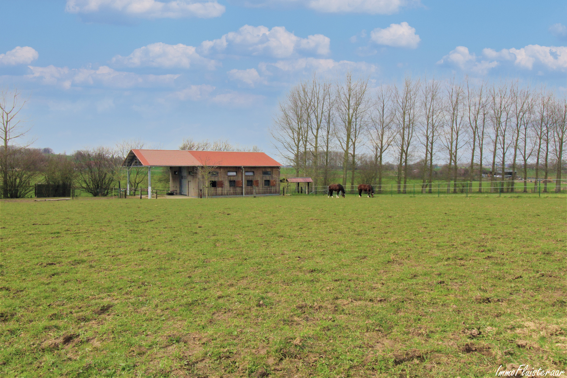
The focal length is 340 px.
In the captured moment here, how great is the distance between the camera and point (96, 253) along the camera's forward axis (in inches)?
311

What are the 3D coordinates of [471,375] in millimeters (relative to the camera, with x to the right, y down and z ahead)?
(1765, 1753, 3150)

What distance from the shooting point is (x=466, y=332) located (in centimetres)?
397

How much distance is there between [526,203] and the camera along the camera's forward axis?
2017 cm

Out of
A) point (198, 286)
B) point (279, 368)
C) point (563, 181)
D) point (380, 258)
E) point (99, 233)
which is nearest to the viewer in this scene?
point (279, 368)

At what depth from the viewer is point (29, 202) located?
24.4 m

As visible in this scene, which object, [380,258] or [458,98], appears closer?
[380,258]

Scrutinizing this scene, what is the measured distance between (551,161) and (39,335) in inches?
1974

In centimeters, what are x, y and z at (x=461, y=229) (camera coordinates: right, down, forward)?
(583, 132, 1100)

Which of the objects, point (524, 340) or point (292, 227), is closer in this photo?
point (524, 340)

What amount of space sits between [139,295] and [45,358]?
70.7 inches

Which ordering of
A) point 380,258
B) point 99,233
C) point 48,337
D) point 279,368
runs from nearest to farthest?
1. point 279,368
2. point 48,337
3. point 380,258
4. point 99,233

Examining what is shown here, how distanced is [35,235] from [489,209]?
18.7m

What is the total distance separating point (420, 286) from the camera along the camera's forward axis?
559 centimetres

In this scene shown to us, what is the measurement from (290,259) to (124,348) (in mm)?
4133

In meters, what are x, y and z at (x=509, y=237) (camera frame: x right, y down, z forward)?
(6.36, 1.37, 9.45)

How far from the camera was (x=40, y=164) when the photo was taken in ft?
110

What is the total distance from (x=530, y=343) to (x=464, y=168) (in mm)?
46600

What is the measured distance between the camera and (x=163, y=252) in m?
8.02

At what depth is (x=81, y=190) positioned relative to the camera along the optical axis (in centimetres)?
3631

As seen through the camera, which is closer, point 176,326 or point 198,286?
point 176,326

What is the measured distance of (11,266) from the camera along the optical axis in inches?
267

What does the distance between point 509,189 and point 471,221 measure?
32.1 metres
